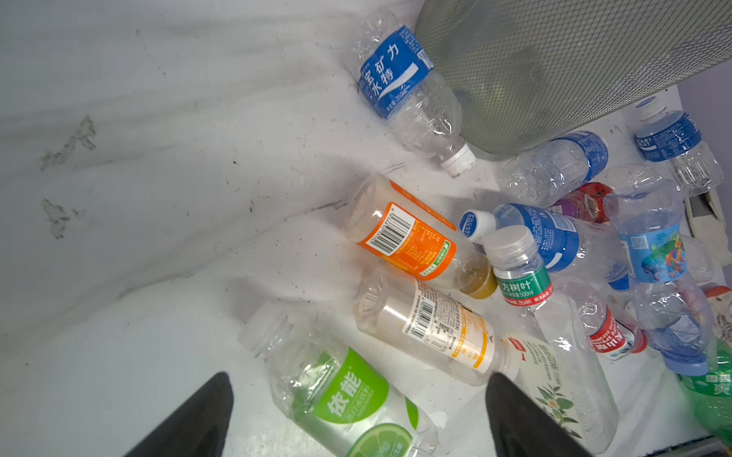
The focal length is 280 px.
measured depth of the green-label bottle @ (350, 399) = 7.5 in
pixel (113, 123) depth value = 8.5 in
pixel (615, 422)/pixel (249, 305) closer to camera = Pixel (249, 305)
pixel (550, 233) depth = 10.9 in
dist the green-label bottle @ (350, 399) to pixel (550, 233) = 9.2 in
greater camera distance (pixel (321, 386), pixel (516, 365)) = Pixel (516, 365)
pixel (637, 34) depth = 7.2 in
